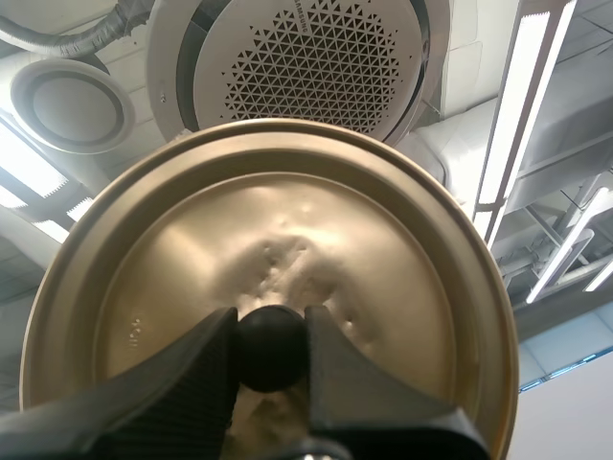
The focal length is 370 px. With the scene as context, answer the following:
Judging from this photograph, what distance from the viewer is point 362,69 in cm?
121.4

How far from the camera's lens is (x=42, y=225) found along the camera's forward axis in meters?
1.352

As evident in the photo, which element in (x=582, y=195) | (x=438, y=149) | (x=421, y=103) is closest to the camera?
(x=421, y=103)

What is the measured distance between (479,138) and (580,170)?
38.31 inches

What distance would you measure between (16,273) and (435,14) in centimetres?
296.1

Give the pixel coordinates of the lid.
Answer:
[383,268]

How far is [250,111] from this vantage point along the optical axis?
1.192 meters

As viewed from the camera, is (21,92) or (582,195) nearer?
(21,92)

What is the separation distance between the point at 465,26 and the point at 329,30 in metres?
0.557

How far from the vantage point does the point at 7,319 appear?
7.651ft

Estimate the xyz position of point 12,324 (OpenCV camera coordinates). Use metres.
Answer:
(-1.881, 0.598, 2.307)

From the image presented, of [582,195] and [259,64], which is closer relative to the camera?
[259,64]

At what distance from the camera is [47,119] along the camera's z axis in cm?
113.8

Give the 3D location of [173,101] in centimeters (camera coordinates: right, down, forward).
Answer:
(-42.2, -38.6, 111.9)

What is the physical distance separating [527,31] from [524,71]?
0.173 m

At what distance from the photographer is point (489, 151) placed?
185.1 centimetres

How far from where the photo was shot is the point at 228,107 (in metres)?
1.162

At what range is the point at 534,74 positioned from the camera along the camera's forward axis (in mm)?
1486
